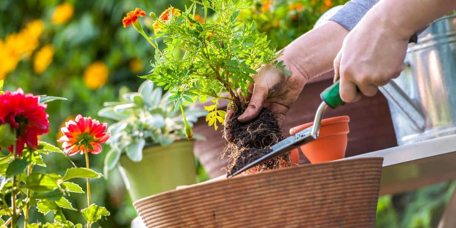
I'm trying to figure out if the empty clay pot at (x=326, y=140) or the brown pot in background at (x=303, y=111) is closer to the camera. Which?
empty clay pot
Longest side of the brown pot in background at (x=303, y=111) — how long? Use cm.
38.7
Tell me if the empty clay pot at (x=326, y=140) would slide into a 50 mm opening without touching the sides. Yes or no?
no
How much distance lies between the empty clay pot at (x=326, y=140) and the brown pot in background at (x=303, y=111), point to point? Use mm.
268
